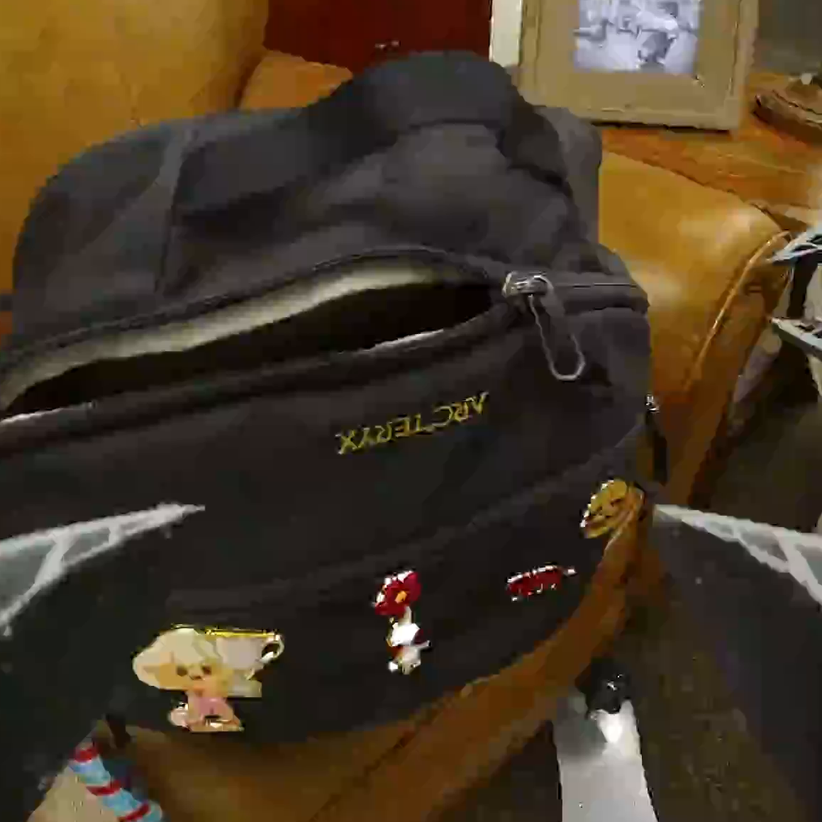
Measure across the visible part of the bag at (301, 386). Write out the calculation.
True size ~ 24.4 cm
Endpoints: (28, 215), (593, 569)
Size in pixels = sqrt((593 - 28)**2 + (569 - 215)**2) = 667 px
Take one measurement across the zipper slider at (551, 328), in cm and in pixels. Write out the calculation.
True size ~ 3.9 cm
Endpoints: (518, 272), (580, 376)
Size in pixels = sqrt((580 - 518)**2 + (376 - 272)**2) = 121 px
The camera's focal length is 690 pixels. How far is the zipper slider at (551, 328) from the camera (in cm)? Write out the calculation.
Depth = focal length * true size / size in pixels = 690 * 3.9 / 121 = 22.2 cm
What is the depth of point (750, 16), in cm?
86.2
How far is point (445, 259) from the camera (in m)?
0.20
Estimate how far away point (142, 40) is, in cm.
73.7
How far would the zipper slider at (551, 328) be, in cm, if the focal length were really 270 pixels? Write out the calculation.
Depth = focal length * true size / size in pixels = 270 * 3.9 / 121 = 8.7 cm
